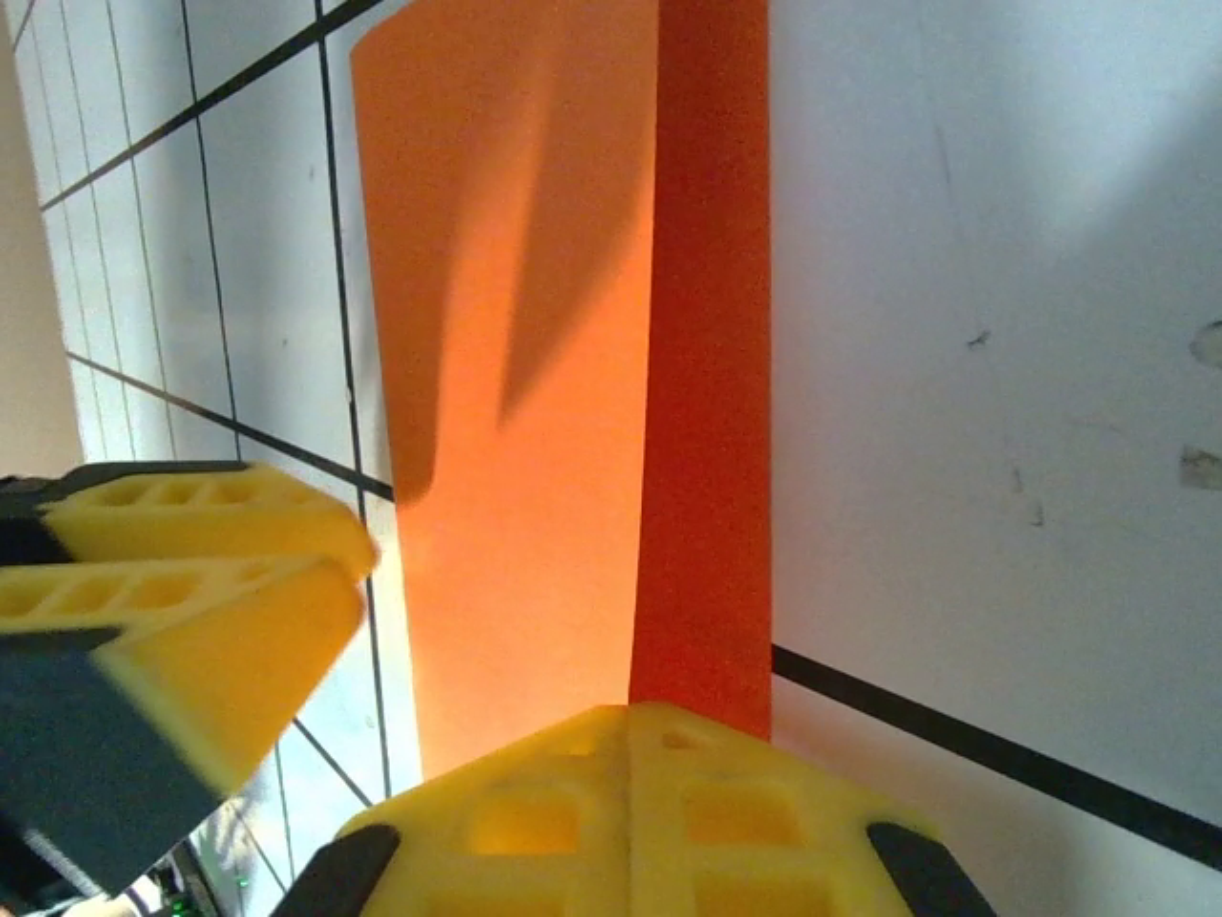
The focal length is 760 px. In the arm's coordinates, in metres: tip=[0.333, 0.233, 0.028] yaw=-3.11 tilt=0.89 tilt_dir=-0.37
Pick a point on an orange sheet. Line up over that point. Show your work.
Orange sheet: pixel (531, 314)
Going straight down, the gripper lands at: (687, 716)
Offset right in the image ≈ -0.031 m
Offset up in the image ≈ 0.054 m
Image right, in the arm's axes = (cos(yaw), sin(yaw)) = (cos(-3.11), sin(-3.11)) = (-1.000, -0.032)
Image up, in the arm's axes = (-sin(yaw), cos(yaw)) = (0.032, -1.000)
Move = offset right · image right + offset up · image up = -0.031 · (-1.000, -0.032) + 0.054 · (0.032, -1.000) = (0.033, -0.053) m
Target = tip + move = (0.333, 0.233) + (0.033, -0.053) = (0.366, 0.180) m
Distance to move = √(0.033² + (-0.053)²) = 0.062 m
Lined up before moving (within 0.02 m)? 0.062 ≥ 0.02, so no
